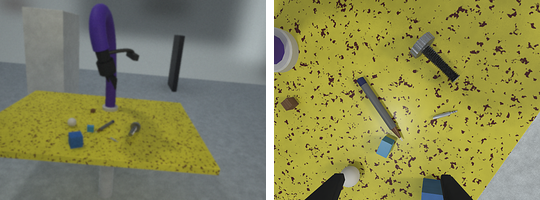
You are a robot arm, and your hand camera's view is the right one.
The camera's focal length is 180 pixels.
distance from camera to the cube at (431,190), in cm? 32 centimetres
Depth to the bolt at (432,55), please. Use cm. 30 centimetres
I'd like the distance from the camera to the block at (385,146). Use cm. 33 centimetres
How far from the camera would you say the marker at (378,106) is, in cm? 34 centimetres
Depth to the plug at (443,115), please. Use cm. 33 centimetres
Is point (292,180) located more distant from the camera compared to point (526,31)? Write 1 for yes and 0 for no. 1
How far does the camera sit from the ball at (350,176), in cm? 34 centimetres
